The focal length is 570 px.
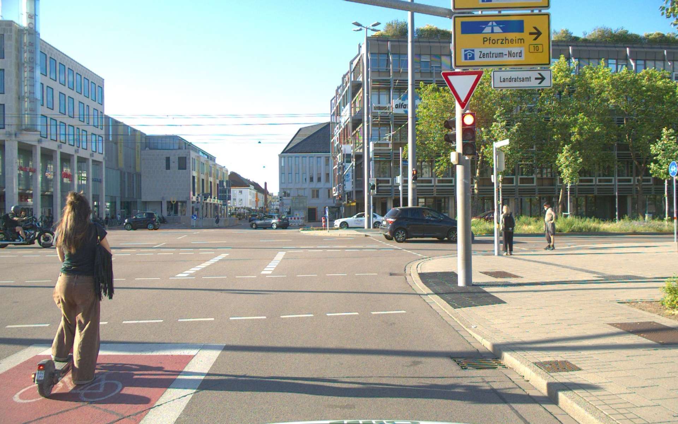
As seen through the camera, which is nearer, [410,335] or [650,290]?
[410,335]

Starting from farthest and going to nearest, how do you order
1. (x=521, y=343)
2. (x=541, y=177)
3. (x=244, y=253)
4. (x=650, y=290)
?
1. (x=541, y=177)
2. (x=244, y=253)
3. (x=650, y=290)
4. (x=521, y=343)

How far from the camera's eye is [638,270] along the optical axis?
12978 mm

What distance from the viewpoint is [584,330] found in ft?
22.8

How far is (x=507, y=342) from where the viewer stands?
6.47 metres

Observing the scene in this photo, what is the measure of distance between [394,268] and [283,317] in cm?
665

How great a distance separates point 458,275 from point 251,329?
6722mm

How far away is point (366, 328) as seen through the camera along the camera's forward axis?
24.3ft

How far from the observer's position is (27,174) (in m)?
69.4

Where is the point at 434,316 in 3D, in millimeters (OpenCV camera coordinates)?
(1300, 1480, 8253)

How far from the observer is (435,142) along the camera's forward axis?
2665 inches

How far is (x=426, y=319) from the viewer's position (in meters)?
7.96

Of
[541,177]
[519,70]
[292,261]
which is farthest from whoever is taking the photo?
[541,177]

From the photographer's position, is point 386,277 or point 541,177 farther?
point 541,177

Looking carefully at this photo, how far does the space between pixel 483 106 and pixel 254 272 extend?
46.8 m

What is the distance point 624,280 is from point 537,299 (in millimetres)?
3209

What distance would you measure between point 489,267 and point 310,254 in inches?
260

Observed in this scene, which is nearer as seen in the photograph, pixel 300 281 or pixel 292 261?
pixel 300 281

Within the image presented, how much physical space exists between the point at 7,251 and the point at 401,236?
15.4 m

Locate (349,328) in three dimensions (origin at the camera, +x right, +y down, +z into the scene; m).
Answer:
(0.07, 1.46, 7.33)

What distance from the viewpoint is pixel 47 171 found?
74.4 metres

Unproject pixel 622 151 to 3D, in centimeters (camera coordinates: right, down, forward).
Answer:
(3378, -664, 6944)

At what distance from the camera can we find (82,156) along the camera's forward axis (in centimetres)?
7774
